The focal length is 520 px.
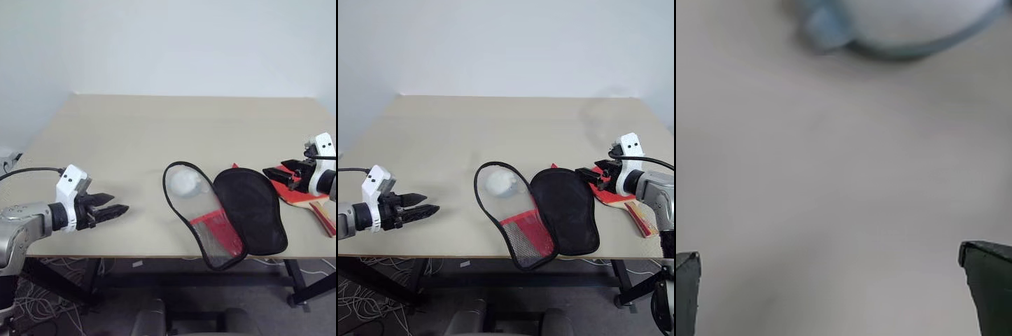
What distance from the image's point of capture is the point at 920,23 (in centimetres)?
22.1

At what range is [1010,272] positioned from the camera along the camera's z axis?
0.292 ft

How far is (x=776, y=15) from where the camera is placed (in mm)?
243

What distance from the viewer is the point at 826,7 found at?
231 millimetres

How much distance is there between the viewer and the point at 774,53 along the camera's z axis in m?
0.23

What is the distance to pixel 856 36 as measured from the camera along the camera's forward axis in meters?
0.23
